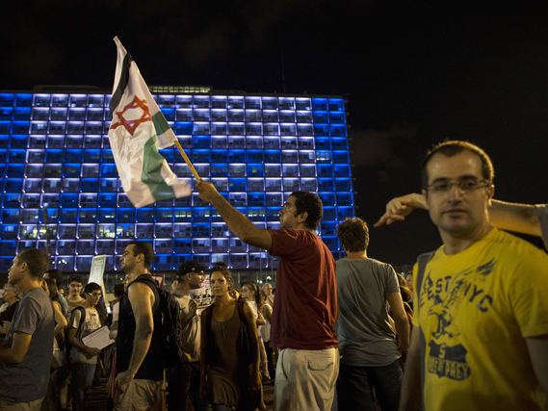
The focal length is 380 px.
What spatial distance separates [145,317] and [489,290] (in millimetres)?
2703

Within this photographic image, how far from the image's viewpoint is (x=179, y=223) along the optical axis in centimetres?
5493

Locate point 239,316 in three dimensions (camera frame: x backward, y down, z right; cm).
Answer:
(-412, 121, -38)

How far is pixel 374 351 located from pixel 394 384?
322 mm

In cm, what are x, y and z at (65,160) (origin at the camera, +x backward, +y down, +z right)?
(-5527, -674, -3110)

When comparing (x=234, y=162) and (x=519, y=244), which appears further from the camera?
(x=234, y=162)

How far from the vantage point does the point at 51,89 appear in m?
60.5

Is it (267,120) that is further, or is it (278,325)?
(267,120)

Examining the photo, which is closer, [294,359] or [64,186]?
[294,359]

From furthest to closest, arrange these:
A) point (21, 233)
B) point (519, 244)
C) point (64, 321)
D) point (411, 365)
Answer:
1. point (21, 233)
2. point (64, 321)
3. point (411, 365)
4. point (519, 244)

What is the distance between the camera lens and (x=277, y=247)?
98.3 inches

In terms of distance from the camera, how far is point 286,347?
2.59 m

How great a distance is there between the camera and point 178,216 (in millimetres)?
55108

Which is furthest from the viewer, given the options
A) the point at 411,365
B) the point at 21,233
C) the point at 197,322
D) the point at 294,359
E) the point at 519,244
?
the point at 21,233

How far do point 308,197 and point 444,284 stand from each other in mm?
1591

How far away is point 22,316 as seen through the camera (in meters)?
3.11

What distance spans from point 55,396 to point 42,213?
184 ft

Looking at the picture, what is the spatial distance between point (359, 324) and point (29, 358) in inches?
113

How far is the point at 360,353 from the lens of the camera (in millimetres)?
3270

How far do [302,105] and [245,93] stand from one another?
9.65 meters

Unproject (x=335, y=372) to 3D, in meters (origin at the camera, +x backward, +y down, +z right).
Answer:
(-2.68, 1.18, 0.43)

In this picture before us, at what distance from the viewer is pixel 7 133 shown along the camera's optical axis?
179 ft

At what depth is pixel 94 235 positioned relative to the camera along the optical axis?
52.6m
